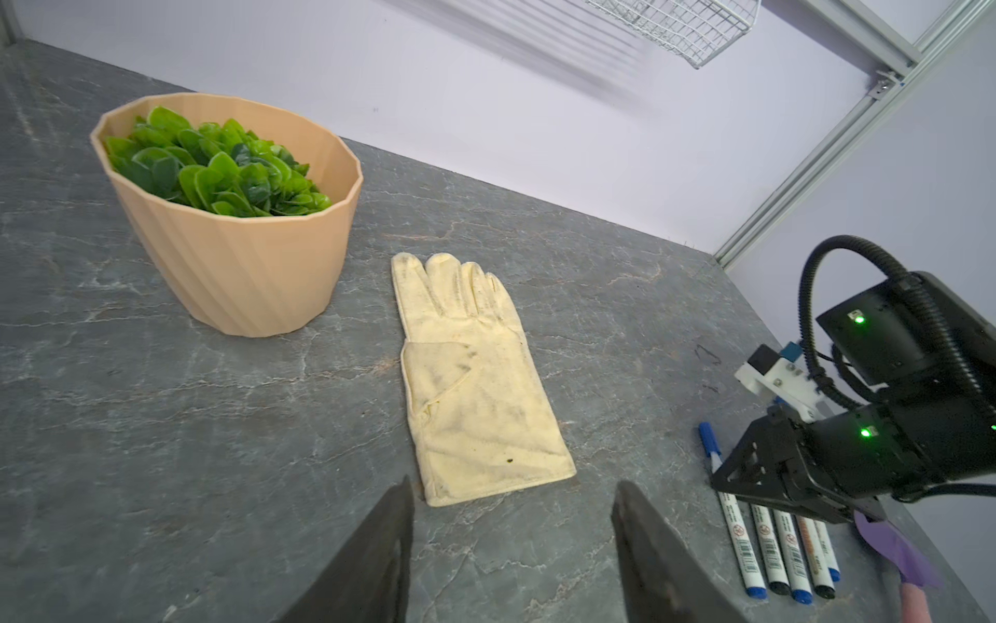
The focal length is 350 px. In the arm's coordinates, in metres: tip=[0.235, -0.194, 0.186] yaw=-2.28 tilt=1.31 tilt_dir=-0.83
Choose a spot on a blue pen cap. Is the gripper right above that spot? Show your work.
Blue pen cap: at (707, 435)
Where the gripper would land: (381, 618)
Offset right in the image: about 0.321 m
Offset up in the image: about 0.161 m
Image right, in the arm's axes = (cos(yaw), sin(yaw)) = (cos(-2.28), sin(-2.28)) = (-0.651, -0.759)
Image up, in the arm's axes = (-sin(yaw), cos(yaw)) = (0.759, -0.651)
Move = offset right * image right + offset up * image up = 0.321 * (-0.651, -0.759) + 0.161 * (0.759, -0.651) = (-0.087, -0.348) m
Target = tip + move = (0.235, -0.194) + (-0.087, -0.348) = (0.148, -0.542) m
Distance to move = sqrt((-0.087)^2 + (-0.348)^2) = 0.359 m
Lined up (within 0.02 m)? 0.359 >= 0.02, so no
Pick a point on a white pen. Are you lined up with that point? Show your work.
White pen: at (731, 509)
Where the gripper would land: (381, 618)
Offset right in the image: about 0.315 m
Offset up in the image: about 0.089 m
Image right, in the arm's axes = (cos(yaw), sin(yaw)) = (cos(-2.28), sin(-2.28)) = (-0.651, -0.759)
Image up, in the arm's axes = (-sin(yaw), cos(yaw)) = (0.759, -0.651)
Move = offset right * image right + offset up * image up = 0.315 * (-0.651, -0.759) + 0.089 * (0.759, -0.651) = (-0.138, -0.297) m
Target = tip + move = (0.235, -0.194) + (-0.138, -0.297) = (0.097, -0.491) m
Distance to move = sqrt((-0.138)^2 + (-0.297)^2) = 0.327 m
Lined up (within 0.02 m)? 0.327 >= 0.02, so no
